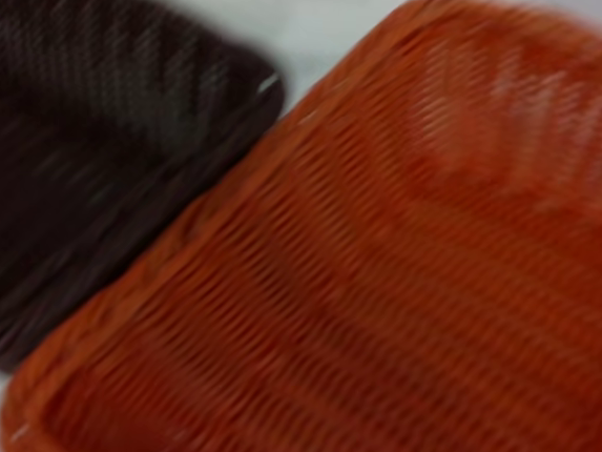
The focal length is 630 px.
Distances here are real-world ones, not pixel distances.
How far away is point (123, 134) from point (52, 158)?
0.143 feet

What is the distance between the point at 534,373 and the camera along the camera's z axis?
0.991ft

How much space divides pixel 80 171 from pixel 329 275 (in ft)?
0.515

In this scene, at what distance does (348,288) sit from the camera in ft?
1.087

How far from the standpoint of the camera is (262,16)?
0.461 metres

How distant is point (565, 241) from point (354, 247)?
113 millimetres

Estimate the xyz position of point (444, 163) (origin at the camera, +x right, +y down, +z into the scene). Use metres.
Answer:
(0.084, -0.036, 0.371)

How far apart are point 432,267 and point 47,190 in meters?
0.217

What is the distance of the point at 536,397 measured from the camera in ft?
0.968

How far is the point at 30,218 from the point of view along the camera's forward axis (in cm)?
34.8

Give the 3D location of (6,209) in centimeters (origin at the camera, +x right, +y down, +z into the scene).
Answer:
(-16.2, -0.9, 35.2)

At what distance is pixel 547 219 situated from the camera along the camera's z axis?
13.90 inches

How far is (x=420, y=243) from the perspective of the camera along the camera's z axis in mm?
347

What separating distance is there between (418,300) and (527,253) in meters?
0.066

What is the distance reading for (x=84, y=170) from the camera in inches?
14.47

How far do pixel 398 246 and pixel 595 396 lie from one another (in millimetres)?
118

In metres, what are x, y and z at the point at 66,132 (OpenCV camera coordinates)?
(-0.141, -0.056, 0.386)

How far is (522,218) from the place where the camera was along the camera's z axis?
13.98 inches
